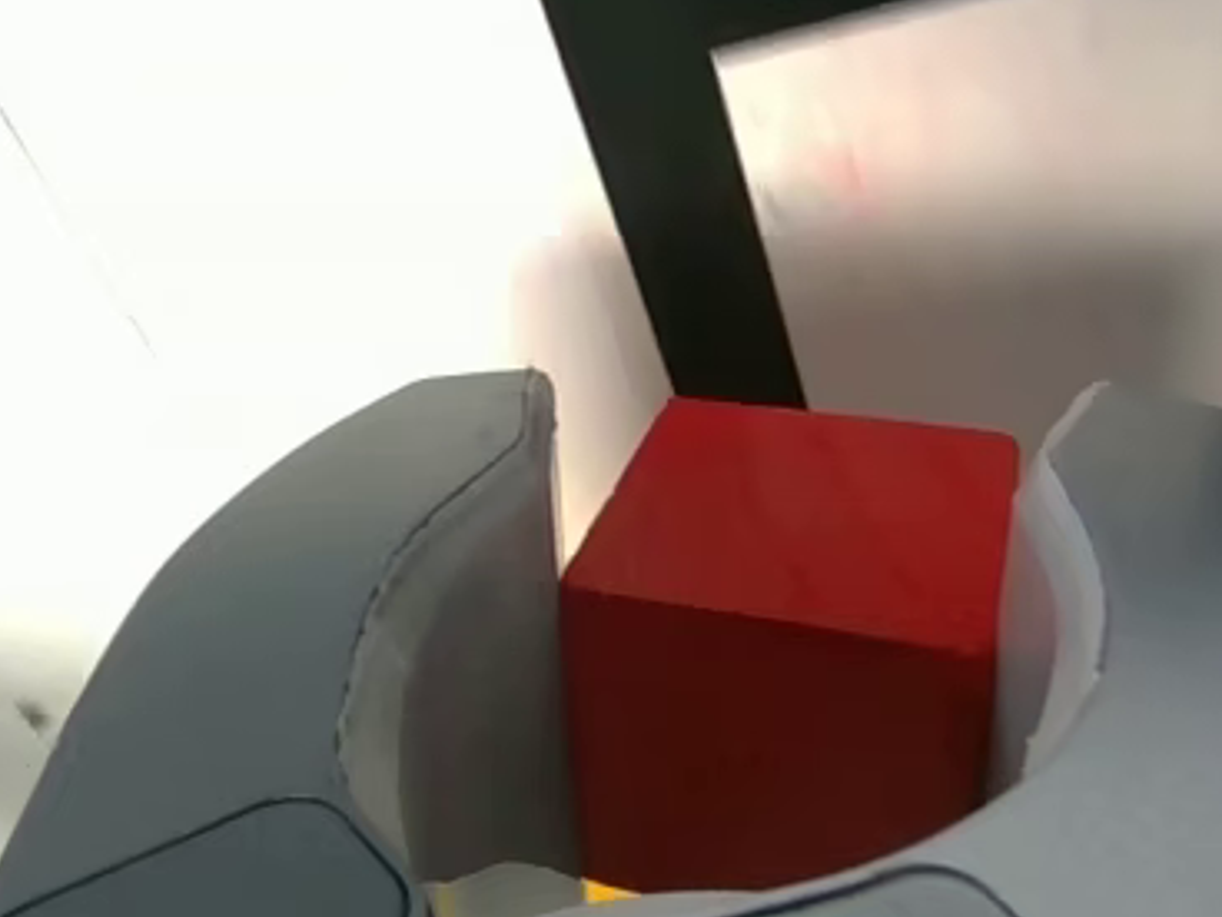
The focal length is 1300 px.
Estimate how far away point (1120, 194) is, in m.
0.15
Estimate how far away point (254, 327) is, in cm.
19.4
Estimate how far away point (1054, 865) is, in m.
0.06
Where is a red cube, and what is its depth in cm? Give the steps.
Pixel: (785, 583)
Opposite edges: (564, 634), (993, 678)
Apparent size = √((993 − 564)² + (678 − 634)²) = 431 px
Physical size ≈ 3.7 cm
Distance = focal length × physical size / apparent size = 1300 × 3.7 / 431 = 11.2 cm
